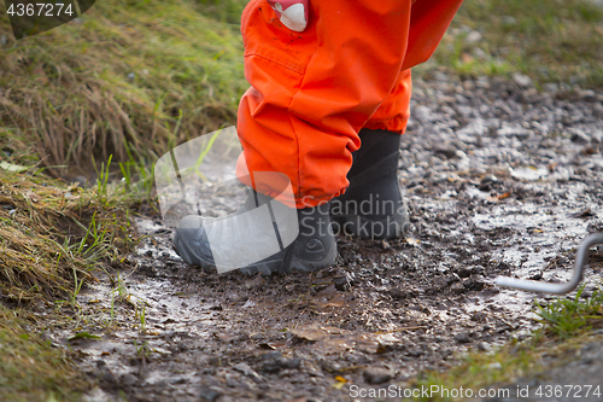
### From end to end, how long is the muddy boot located at (259, 238)? No need to be exact.
Maybe 7 inches.

### How far should the jaws open to grab the muddy boot located at (259, 238)? No need to be exact.
The muddy boot located at (259, 238): about 4 inches.

